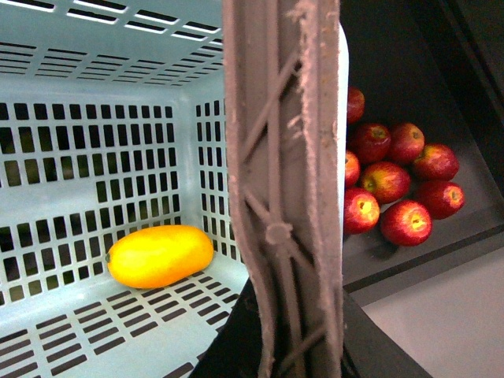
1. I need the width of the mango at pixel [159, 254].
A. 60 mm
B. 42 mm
A
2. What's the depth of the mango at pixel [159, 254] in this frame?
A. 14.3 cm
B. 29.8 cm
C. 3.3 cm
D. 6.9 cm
B
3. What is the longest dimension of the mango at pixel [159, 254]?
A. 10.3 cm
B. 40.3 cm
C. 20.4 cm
A
